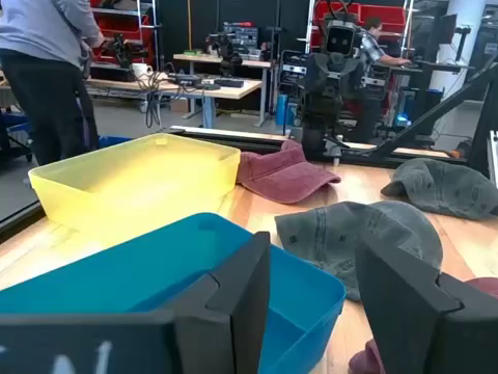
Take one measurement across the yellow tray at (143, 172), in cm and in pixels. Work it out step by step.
Physical size: about 27.9 cm
Edge pixels: (47, 214), (239, 159)
Size in pixels = sqrt((239 - 47)^2 + (214 - 159)^2) = 200 px
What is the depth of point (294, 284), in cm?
31.6
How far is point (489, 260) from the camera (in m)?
0.452
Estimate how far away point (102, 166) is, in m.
0.533
